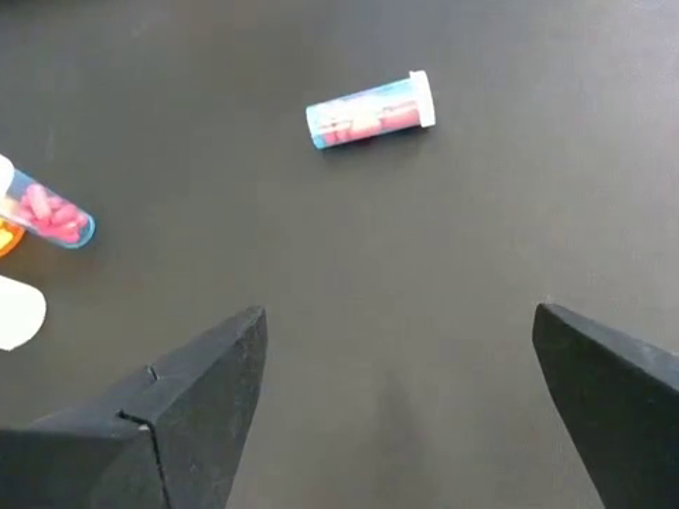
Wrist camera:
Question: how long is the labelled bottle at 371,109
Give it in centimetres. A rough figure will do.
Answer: 6 cm

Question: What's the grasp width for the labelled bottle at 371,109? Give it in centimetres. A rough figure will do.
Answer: 2 cm

